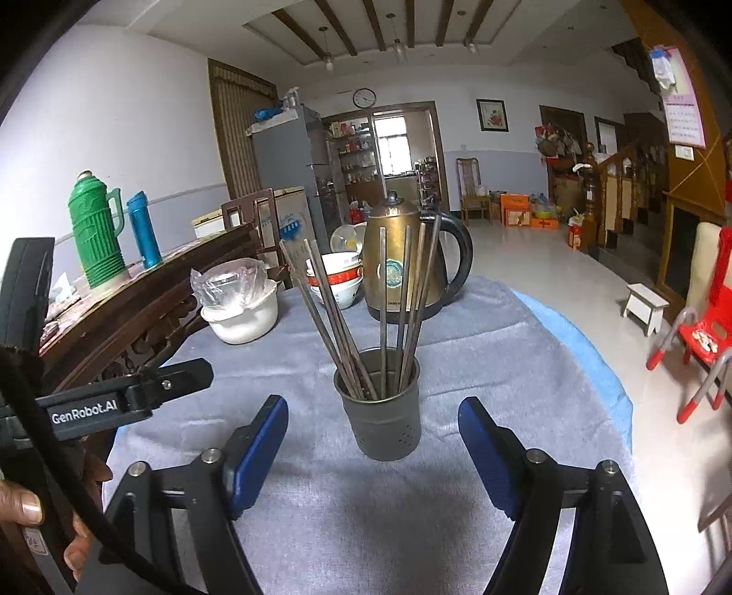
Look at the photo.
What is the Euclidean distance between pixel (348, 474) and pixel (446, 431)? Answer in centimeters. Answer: About 12.3 centimeters
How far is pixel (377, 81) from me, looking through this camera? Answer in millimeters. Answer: About 3281 millimeters
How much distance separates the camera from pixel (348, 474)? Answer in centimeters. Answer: About 27.6 centimeters
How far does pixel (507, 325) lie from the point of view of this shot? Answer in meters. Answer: About 0.467 meters
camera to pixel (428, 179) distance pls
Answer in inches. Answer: About 173.4 inches
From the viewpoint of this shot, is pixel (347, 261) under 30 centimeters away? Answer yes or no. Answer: No
